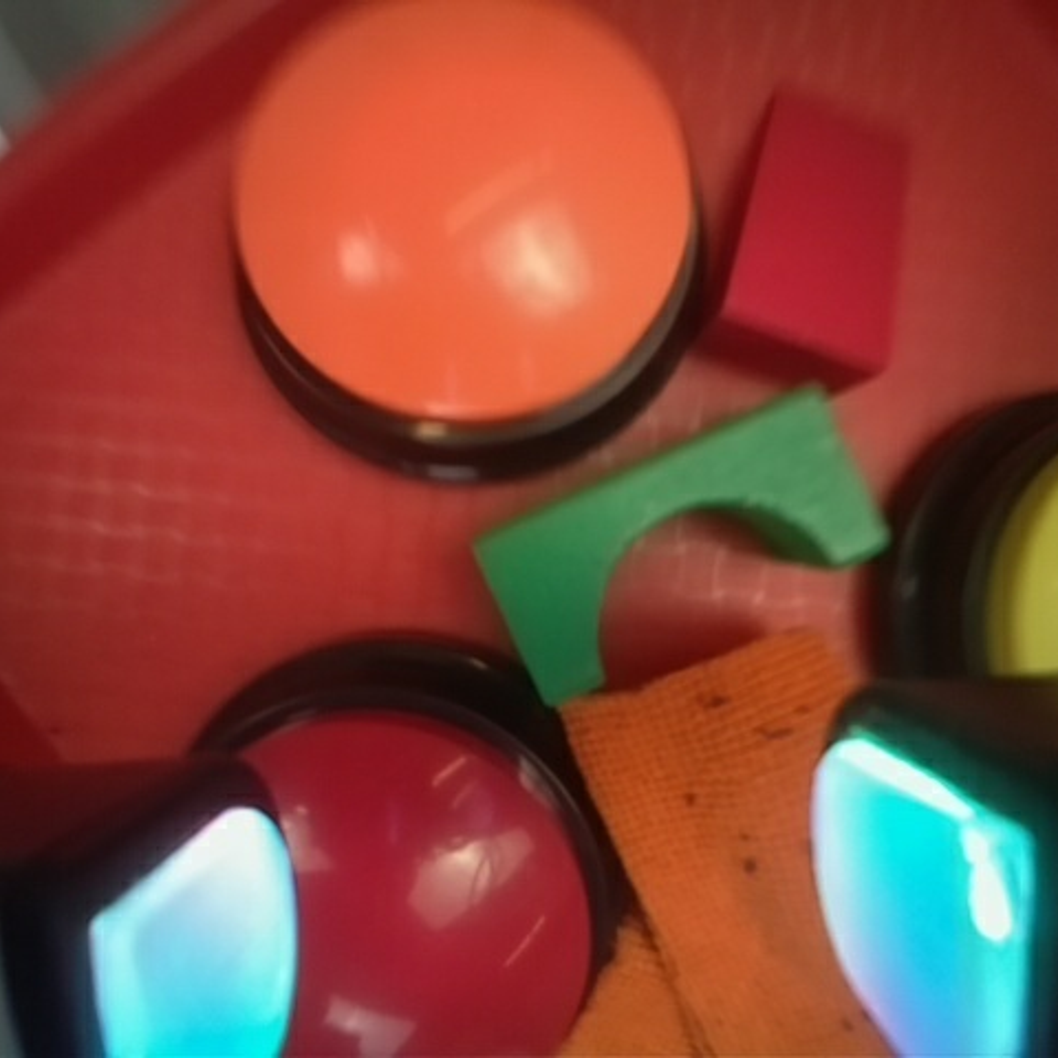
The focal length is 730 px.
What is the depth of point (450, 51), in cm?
11.0
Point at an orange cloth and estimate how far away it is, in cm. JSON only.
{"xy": [697, 761], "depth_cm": 11.3}
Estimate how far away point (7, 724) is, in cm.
13.3
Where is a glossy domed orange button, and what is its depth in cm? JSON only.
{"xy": [468, 208], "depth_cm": 10.8}
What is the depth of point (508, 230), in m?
0.108
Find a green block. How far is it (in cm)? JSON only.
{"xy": [776, 468], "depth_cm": 11.3}
